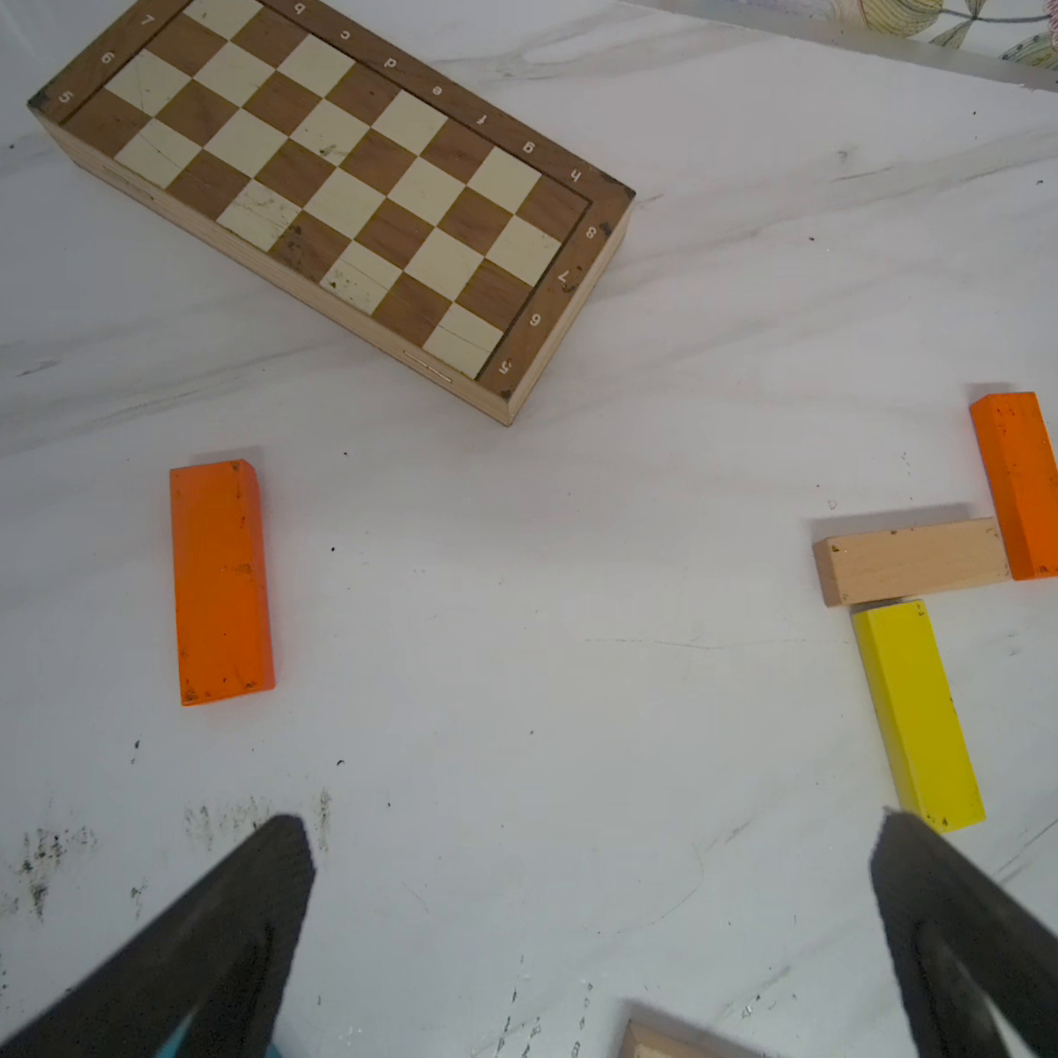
length of the orange block located at (219, 582) (inches):
3.5
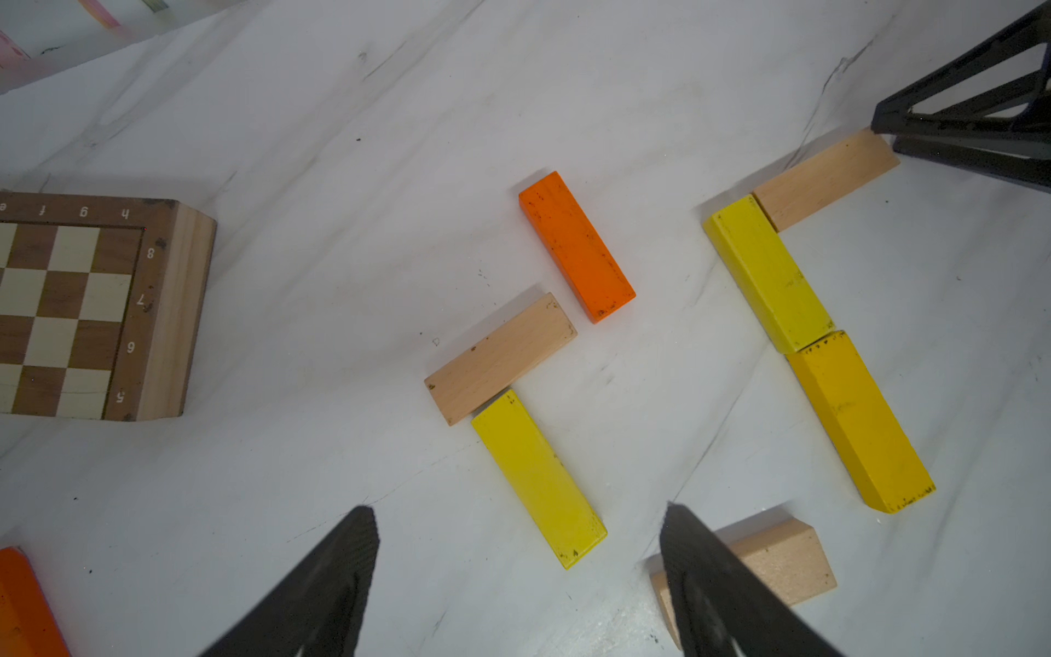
length of the orange plank located at (576, 246) (inches):
3.5
